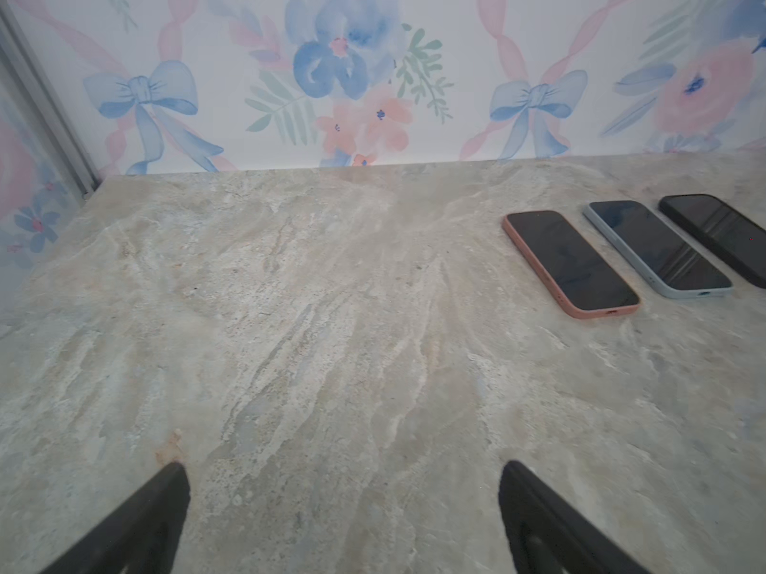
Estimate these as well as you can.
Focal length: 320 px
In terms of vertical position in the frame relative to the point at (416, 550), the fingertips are further up.
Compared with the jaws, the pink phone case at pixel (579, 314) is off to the right.
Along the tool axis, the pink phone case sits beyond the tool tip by 0.195m.
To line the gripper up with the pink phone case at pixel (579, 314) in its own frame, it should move 0.223m to the right and 0.061m down.
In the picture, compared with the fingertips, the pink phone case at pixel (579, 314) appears higher.
